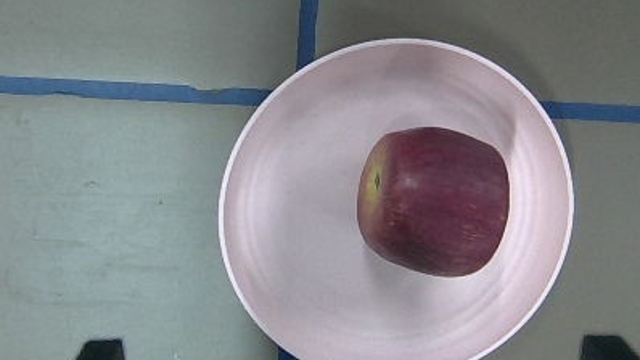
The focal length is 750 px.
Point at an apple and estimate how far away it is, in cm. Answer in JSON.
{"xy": [434, 182], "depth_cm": 35.6}
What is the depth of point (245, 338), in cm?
45.8
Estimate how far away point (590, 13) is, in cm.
42.2
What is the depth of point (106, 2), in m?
0.411
